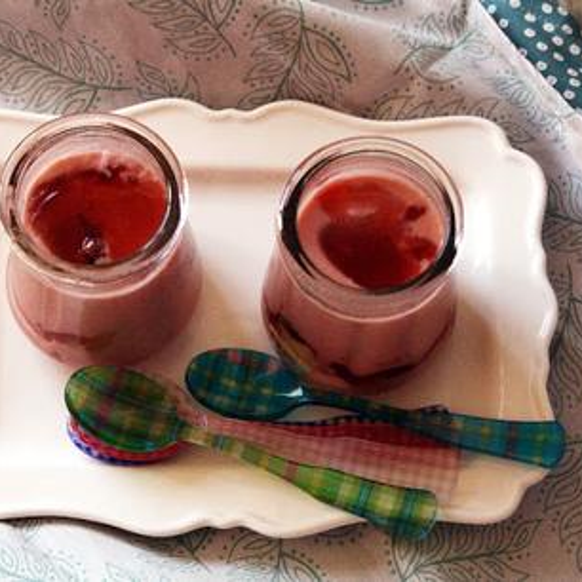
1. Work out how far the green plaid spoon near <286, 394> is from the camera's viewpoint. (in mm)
around 708 millimetres
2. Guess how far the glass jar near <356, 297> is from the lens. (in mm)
around 665 millimetres
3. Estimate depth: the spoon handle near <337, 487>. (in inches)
around 27.3 inches
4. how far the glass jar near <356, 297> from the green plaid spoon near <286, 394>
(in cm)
around 6.1 centimetres
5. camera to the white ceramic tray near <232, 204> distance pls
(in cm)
around 75.4 centimetres
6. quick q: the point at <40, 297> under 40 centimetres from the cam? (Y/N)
N
